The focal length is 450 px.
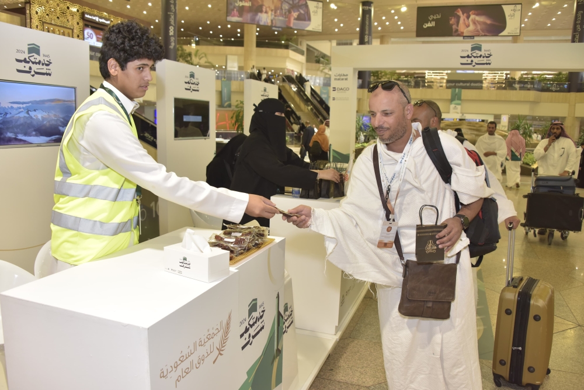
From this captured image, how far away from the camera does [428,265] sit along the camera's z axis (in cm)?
204

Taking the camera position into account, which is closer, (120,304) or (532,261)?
(120,304)

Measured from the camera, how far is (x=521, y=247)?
6.43 meters

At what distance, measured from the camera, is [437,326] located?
7.07 ft

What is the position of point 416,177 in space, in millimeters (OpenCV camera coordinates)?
(581, -82, 2102)

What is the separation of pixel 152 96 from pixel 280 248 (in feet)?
47.9

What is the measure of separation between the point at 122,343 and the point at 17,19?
14.5 metres

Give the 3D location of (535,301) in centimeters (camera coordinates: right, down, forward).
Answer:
(151, 66, 279)

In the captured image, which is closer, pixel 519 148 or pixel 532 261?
pixel 532 261

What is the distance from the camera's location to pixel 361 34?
50.6 feet

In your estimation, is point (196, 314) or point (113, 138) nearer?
point (196, 314)

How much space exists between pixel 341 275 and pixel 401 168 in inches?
57.6

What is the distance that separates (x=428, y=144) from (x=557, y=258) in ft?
15.9

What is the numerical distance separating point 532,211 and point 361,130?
34.6ft

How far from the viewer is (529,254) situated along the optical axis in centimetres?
605

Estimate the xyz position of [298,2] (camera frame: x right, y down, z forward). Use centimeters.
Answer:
(19, -541, 1264)

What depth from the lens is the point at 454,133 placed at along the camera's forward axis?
3.85 m

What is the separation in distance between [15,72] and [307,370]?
10.4 feet

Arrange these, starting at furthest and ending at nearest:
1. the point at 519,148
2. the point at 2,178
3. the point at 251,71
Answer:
the point at 251,71
the point at 519,148
the point at 2,178

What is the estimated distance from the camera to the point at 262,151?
345 cm

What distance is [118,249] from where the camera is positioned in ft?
6.12

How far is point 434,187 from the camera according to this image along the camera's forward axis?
6.94 feet

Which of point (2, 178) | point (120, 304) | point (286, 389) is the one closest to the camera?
point (120, 304)
